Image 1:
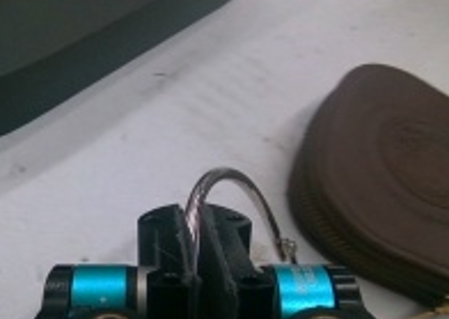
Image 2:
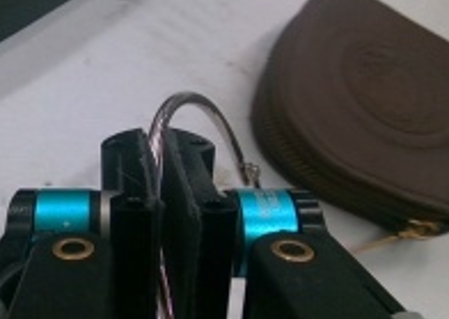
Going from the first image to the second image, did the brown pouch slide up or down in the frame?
Up.

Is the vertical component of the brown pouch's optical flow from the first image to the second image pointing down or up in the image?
Up.

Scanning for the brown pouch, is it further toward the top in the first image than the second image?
No.

